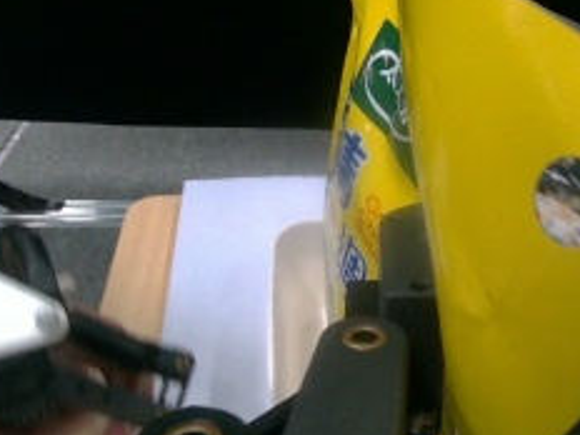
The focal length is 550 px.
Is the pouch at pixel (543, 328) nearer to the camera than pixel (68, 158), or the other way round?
It's the pouch at pixel (543, 328).
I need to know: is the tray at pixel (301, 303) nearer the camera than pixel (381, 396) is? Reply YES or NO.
NO
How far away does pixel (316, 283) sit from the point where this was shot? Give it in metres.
It's about 0.369 m away.
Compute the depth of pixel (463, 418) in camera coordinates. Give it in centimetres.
About 6.9 cm.
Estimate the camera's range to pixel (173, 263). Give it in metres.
It's about 0.451 m away.
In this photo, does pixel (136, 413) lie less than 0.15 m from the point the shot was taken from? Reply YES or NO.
NO
